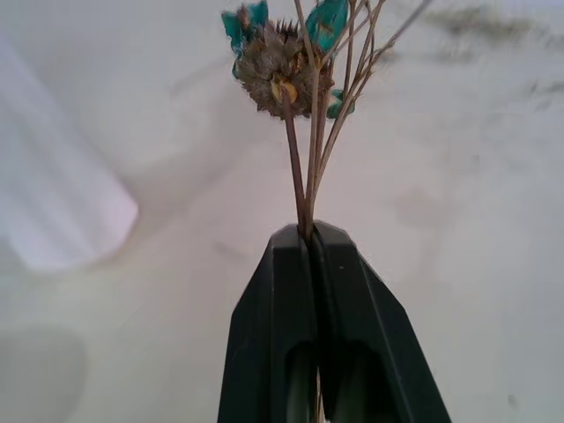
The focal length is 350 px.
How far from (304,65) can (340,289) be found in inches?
2.82

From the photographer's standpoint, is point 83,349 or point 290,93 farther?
point 83,349

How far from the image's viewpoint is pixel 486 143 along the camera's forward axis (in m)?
0.280

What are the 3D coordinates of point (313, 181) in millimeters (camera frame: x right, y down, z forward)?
(11, -9, 107)

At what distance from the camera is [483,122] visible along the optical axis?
0.968ft

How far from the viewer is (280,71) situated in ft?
0.354

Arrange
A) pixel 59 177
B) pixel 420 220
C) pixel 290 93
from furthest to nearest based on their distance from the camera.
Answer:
pixel 420 220
pixel 59 177
pixel 290 93

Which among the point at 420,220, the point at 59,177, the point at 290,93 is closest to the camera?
the point at 290,93

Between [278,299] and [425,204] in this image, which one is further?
[425,204]

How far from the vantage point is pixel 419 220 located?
9.18 inches

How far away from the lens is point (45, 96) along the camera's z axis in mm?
171

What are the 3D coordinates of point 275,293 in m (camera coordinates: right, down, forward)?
(0.000, 0.016, 0.065)

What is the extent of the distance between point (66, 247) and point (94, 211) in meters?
0.028

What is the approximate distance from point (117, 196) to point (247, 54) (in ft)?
0.485

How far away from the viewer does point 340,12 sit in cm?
10.7

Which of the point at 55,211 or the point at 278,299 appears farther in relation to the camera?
the point at 55,211

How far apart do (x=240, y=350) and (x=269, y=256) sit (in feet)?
0.068

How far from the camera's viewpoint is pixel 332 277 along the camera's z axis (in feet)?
0.227

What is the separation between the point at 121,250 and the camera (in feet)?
0.758

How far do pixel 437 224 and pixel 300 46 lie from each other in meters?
0.172

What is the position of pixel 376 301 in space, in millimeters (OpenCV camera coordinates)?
(19, 18, 66)

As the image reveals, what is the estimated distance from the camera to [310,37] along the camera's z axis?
0.106 m

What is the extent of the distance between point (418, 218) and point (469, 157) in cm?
8.2
